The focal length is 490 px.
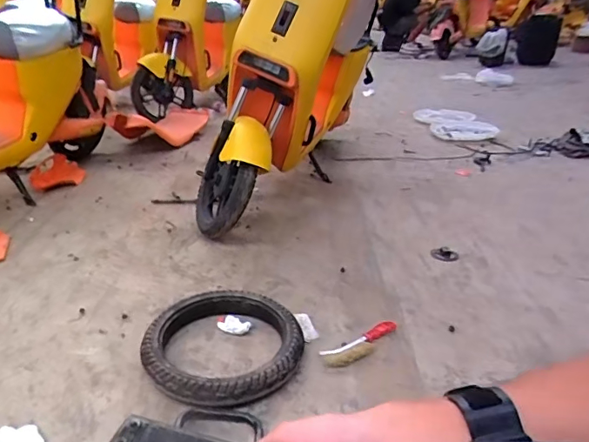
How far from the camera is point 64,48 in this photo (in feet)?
5.764

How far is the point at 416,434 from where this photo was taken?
13.15 inches

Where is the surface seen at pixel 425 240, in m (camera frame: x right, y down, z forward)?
(0.436, 0.066, 1.670)

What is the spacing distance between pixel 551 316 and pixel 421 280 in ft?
1.116

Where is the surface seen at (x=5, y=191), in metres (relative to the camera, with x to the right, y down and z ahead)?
(-1.136, -0.114, 1.851)

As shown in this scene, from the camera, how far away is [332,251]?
1.607m

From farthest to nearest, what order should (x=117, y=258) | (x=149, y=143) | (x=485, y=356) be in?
(x=149, y=143), (x=117, y=258), (x=485, y=356)

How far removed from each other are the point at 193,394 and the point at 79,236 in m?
0.860

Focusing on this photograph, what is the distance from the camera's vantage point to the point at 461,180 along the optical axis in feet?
7.532

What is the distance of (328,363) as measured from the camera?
3.634 feet

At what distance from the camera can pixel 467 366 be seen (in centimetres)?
111.2

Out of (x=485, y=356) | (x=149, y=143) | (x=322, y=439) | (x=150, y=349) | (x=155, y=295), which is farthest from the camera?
(x=149, y=143)

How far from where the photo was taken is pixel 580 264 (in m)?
1.597

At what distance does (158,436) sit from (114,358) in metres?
0.831

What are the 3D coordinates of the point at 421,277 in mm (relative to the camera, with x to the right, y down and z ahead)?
(375, 169, 1472)

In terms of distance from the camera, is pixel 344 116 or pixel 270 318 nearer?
pixel 270 318

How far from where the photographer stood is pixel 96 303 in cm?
126.4

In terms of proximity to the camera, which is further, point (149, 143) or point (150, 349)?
point (149, 143)

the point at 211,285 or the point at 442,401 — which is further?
the point at 211,285

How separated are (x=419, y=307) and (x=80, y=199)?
1317mm

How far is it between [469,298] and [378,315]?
285 mm

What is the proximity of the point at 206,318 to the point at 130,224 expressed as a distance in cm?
63.0

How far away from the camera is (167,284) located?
54.00 inches
